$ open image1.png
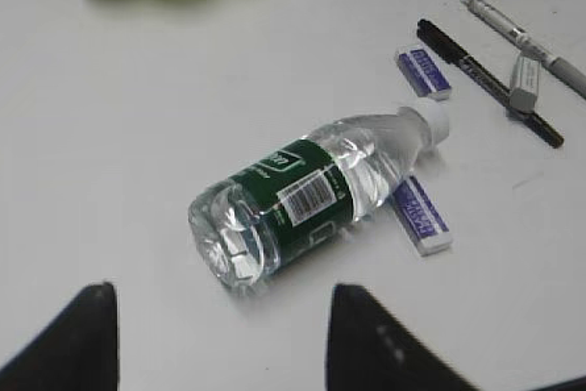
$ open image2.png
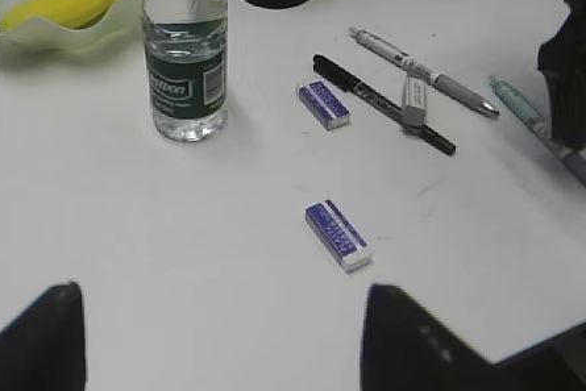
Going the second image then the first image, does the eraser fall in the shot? no
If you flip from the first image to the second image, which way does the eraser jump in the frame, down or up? down
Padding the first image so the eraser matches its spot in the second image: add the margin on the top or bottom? top
